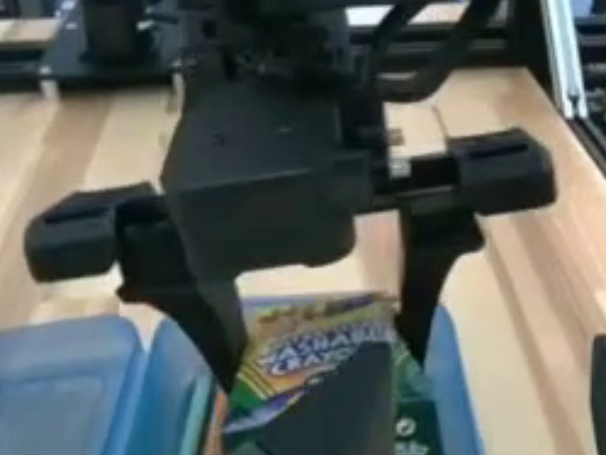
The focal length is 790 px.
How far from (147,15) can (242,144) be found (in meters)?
0.518

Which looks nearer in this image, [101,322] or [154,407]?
[154,407]

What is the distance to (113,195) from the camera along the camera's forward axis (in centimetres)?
29.4

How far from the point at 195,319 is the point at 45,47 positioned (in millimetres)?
536

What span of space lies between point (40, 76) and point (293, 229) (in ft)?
1.747

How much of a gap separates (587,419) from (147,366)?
0.677 ft

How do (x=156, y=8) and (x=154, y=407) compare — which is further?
(x=156, y=8)

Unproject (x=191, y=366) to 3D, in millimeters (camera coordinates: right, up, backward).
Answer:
(-53, -68, -396)

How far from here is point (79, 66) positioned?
69.6 cm

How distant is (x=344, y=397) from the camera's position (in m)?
0.086

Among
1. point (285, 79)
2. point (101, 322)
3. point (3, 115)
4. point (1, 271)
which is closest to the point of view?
point (285, 79)

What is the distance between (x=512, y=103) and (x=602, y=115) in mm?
149

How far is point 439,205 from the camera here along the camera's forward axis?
0.864 feet

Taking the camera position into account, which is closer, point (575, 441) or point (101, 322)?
point (575, 441)

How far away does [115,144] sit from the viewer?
0.622 m

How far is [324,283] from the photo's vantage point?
461 millimetres

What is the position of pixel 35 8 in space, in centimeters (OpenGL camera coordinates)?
(-64.7, 53.9, -205.9)

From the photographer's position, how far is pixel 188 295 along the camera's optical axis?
0.284 meters

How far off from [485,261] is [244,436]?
0.230 m

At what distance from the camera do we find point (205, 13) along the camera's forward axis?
0.259 metres

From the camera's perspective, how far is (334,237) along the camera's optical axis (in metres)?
0.220

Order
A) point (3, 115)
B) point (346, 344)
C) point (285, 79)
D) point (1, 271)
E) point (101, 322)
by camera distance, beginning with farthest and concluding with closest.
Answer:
1. point (3, 115)
2. point (1, 271)
3. point (101, 322)
4. point (346, 344)
5. point (285, 79)

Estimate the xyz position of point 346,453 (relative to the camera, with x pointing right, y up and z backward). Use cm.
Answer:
(0.4, -2.1, -7.2)
